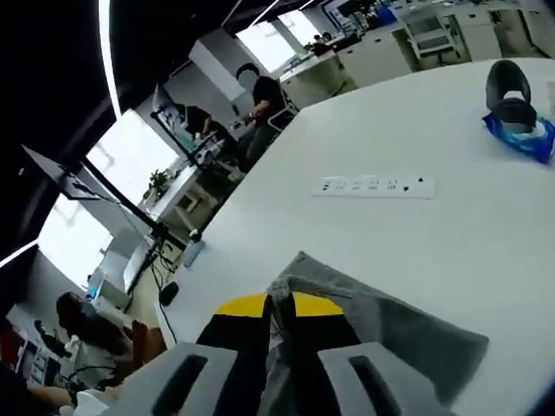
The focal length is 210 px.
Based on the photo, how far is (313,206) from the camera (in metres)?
0.477

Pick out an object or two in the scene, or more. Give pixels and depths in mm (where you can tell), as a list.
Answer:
- white power strip (375, 186): 388 mm
- towel (393, 331): 200 mm
- table (483, 236)

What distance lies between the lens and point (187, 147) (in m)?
1.765

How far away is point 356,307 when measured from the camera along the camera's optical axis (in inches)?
10.05

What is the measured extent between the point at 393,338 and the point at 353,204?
0.870 ft

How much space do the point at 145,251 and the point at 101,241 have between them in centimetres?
390.5

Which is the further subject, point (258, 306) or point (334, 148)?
point (334, 148)

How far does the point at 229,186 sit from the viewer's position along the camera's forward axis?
8.823 feet

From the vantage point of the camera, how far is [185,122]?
5.244 feet

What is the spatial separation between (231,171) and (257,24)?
4.660m

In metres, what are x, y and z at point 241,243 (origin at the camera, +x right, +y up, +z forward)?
(-0.099, -0.097, 0.574)

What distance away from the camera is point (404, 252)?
0.268 metres

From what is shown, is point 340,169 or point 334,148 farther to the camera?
point 334,148

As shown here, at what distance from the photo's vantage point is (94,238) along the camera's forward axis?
3087mm

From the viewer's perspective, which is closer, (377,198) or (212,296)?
(377,198)

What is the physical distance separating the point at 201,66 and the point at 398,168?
14.974 feet

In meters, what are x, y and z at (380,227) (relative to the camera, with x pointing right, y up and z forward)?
(0.171, -0.033, 0.325)

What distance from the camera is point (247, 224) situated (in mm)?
620
